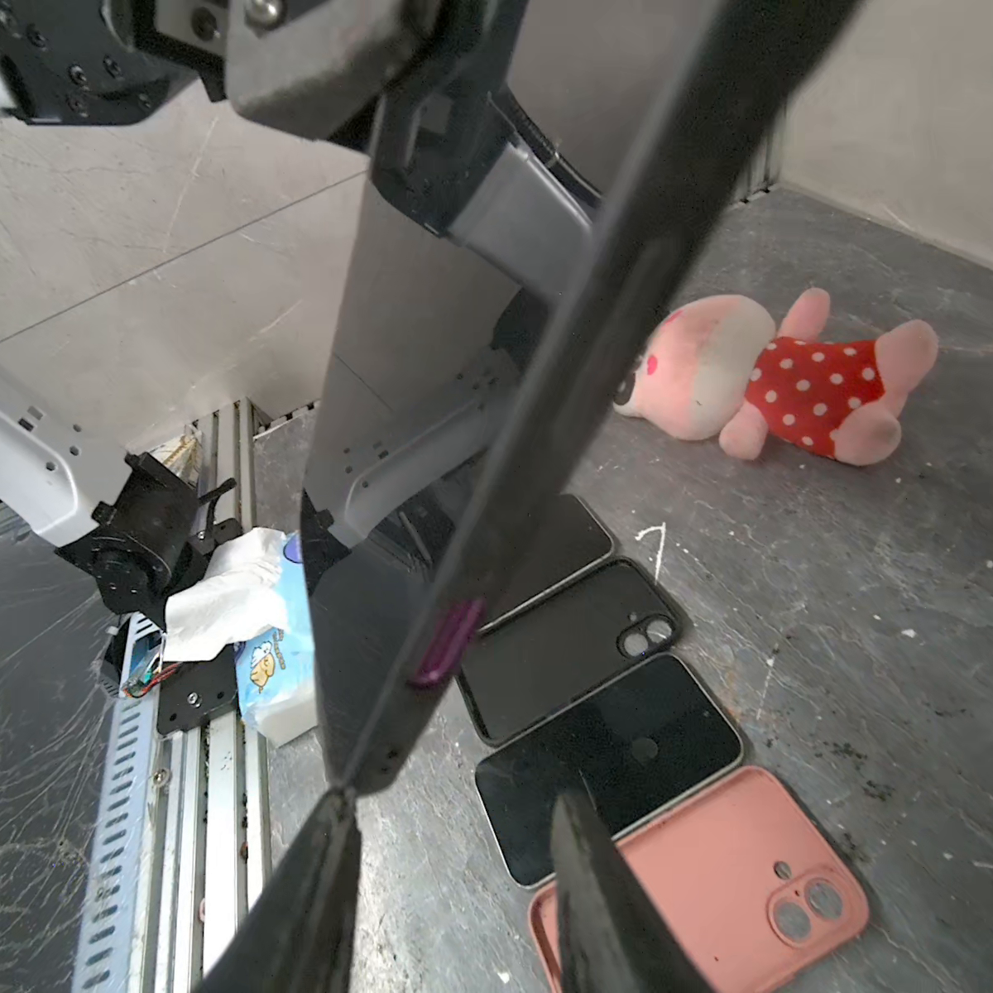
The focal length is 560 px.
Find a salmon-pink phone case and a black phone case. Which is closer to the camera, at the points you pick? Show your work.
Salmon-pink phone case: at (760, 901), depth ~ 27.0 cm
Black phone case: at (556, 653), depth ~ 38.0 cm
Depths: 27.0 < 38.0
Answer: salmon-pink phone case
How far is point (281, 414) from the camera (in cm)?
74.6
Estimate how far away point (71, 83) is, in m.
0.188
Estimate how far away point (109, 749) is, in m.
0.435
